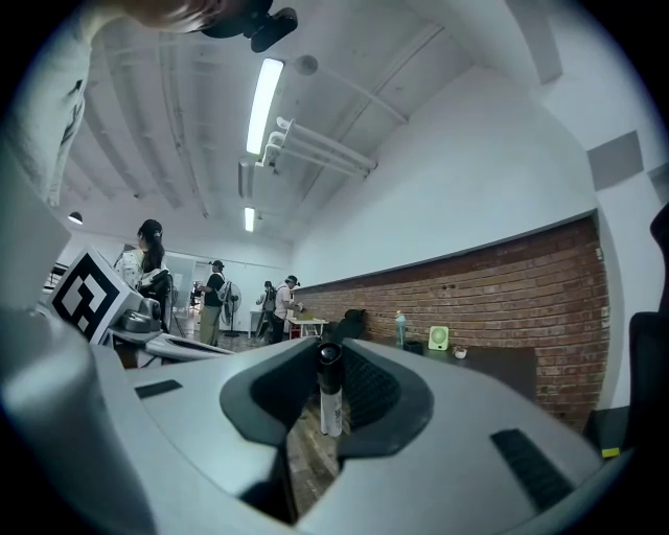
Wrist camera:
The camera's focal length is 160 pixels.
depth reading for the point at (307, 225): 14ft
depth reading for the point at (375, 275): 6ft
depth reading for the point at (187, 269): 12ft
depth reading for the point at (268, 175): 7ft
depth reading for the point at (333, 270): 9ft
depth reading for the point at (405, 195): 5ft
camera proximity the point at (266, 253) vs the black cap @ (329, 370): the black cap @ (329, 370)
